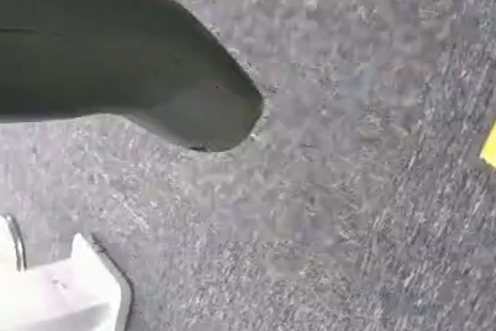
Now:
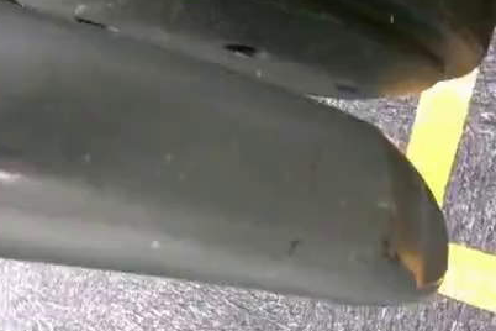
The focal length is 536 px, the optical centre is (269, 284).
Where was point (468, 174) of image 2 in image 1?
out of view
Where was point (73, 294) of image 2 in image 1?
[132, 148]
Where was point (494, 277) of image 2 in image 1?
out of view
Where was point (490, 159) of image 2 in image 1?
out of view
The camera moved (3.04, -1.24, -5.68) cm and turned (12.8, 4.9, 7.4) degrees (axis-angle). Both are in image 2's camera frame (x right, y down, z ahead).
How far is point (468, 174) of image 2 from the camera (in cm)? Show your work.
Same point in image 1: out of view, so can't triangulate
Depth by eye: about 59.8 cm
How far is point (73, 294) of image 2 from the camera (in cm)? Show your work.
Same point in image 1: (132, 148)
Lens distortion: small
Without the rotation = (132, 148) rotated by (-12.8, -4.9, -7.4) degrees = (78, 290)
Shift in x = 78 - 73 = 5 px, too small to triangulate
Depth by eye: about 123.0 cm
